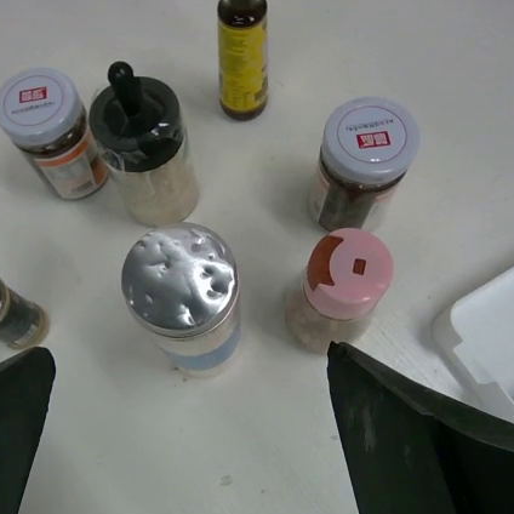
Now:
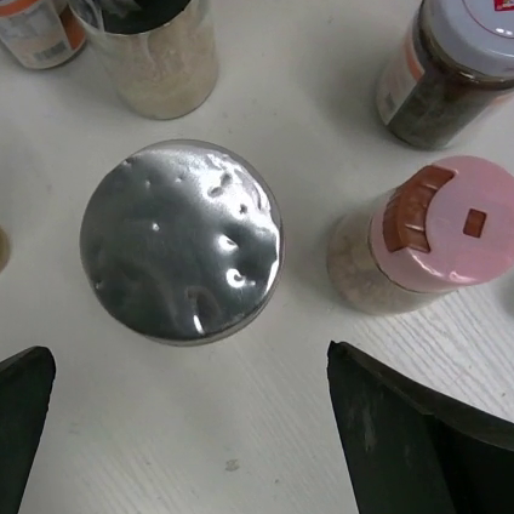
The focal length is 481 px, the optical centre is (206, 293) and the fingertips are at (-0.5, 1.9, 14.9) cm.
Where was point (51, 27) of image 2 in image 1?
[84, 171]
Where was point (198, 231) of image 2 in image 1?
[187, 269]
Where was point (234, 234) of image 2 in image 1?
[208, 270]
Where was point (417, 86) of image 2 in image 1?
[328, 194]
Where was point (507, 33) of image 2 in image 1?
[370, 160]
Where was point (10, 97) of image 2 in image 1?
[51, 219]
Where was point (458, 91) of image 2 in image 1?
[354, 195]
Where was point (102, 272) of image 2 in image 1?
[132, 295]
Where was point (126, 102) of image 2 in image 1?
[135, 216]
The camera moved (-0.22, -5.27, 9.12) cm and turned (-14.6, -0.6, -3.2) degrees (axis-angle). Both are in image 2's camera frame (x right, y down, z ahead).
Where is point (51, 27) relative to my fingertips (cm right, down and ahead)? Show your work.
Match in image 1: (84, 171)
Lens distortion: small
Corrected for the turn = (84, 171) rotated by (14.6, 0.6, 3.2) degrees = (88, 21)
Shift in x = 88 - 51 = 37 px
Pixels from centre = 88 - 206 = -118 px
Depth = (focal length · move right - pixels from centre · move ahead) / shift = (481 · (-0.22) - (-118) · 9.12) / 37 = (-105.82 - (-1076.16)) / 37 = 970.34 / 37 = 26.2 cm
Right of the camera ≈ -8.6 cm
Down from the camera ≈ -14.6 cm
From the fingertips = (right, down, depth) - fingertips = (-8.6, -14.6, 26.2) - (-0.5, 1.9, 14.9) = (-8.1, -16.5, 11.3) cm
Would closing now pinch that exact spot? no
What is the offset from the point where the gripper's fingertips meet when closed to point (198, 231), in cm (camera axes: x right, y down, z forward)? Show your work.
Match in image 1: (187, 269)
Lens distortion: small
Corrected for the turn = (187, 269) rotated by (14.6, 0.6, 3.2) degrees = (196, 141)
Shift in y = 141 - 231 = -90 px
Pixels from centre = 141 - 293 = -152 px
Depth = (focal length · move down - pixels from centre · move ahead) / shift = (481 · (-5.27) - (-152) · 9.12) / (-90) = (-2534.87 - (-1386.24)) / (-90) = -1148.63 / (-90) = 12.8 cm
Right of the camera = (x - centre x) · depth / focal length = (198 - 206) · 12.8 / 481 = -0.2 cm
Down from the camera = (y - centre y) · depth / focal length = (231 - 293) · 12.8 / 481 = -1.6 cm
From the fingertips = (right, down, depth) - fingertips = (-0.2, -1.6, 12.8) - (-0.5, 1.9, 14.9) = (0.3, -3.5, -2.1) cm
Would closing now pinch that exact spot? no
